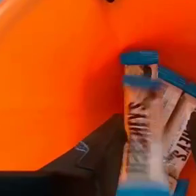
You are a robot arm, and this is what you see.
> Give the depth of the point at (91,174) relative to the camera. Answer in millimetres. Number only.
58
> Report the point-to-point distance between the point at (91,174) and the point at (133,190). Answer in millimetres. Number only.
51
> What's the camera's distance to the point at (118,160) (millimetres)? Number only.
92
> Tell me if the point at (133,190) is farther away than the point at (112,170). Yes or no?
yes
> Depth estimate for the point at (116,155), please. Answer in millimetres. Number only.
84
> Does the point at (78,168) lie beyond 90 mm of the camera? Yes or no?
no
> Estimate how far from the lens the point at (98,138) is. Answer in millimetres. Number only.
79
